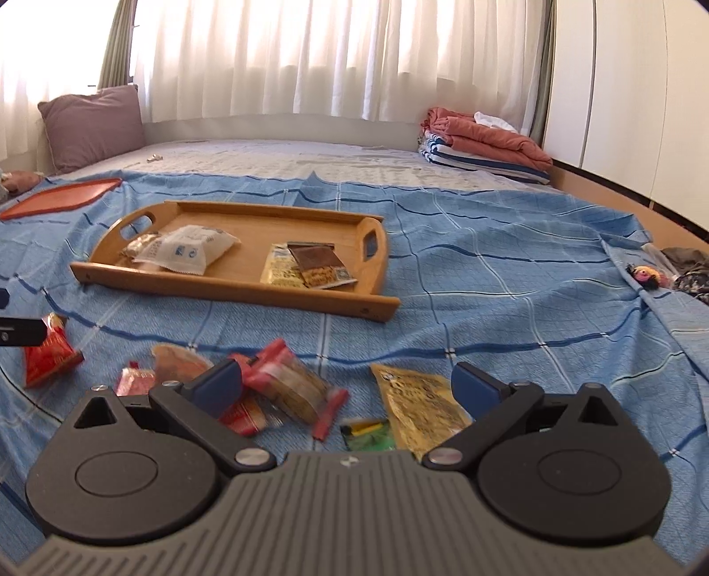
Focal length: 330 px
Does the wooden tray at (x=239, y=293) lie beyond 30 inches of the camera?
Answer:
No
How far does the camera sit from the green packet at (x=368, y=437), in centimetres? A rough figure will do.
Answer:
I'd estimate 18 centimetres.
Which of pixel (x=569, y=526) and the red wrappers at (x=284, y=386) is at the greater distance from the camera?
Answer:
The red wrappers at (x=284, y=386) is farther.
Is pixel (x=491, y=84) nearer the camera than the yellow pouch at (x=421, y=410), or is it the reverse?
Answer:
The yellow pouch at (x=421, y=410), it seems.
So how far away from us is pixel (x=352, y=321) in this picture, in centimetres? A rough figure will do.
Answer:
Close to 29 centimetres.
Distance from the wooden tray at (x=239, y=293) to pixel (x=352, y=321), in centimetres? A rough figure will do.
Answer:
Around 11 centimetres, point to point.
